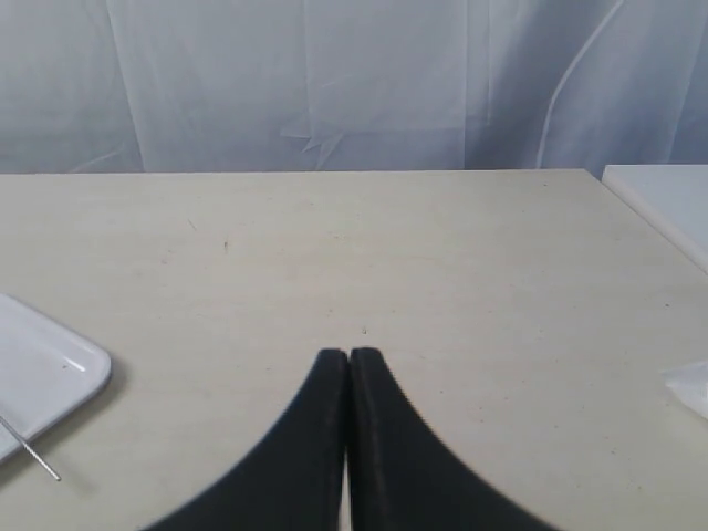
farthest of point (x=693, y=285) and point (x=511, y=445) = point (x=693, y=285)
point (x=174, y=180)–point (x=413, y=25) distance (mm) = 365
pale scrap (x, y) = (x=691, y=383)
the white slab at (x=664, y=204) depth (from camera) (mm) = 600
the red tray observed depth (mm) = No red tray in view
